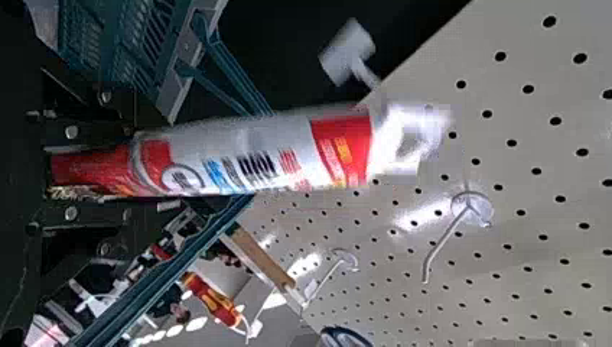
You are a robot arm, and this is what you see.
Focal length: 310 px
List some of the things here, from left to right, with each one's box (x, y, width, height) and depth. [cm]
- white pegboard: [240, 0, 372, 347], 20.7 cm
- metal pegboard hook: [421, 191, 73, 92], 27.0 cm

